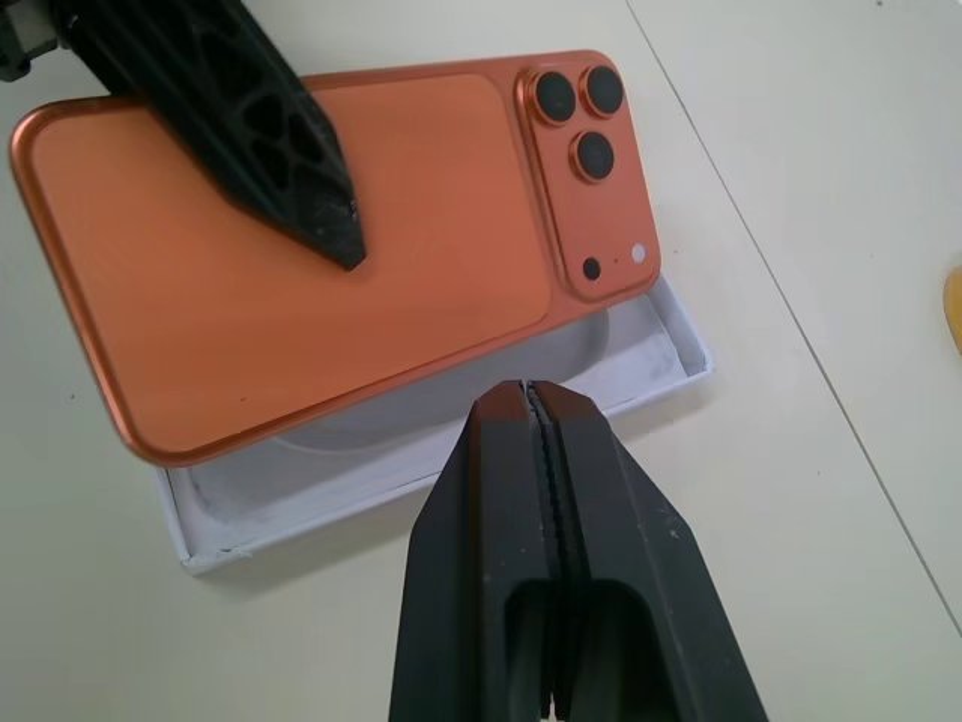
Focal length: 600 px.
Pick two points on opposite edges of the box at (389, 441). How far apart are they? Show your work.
Actual span ≈ 19.0 cm
Endpoints: (169, 526), (691, 326)
Apparent span = √((691 − 169)² + (526 − 326)²) = 559 px
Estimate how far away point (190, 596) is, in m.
0.151
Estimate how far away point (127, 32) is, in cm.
10.9
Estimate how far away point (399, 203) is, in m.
0.144
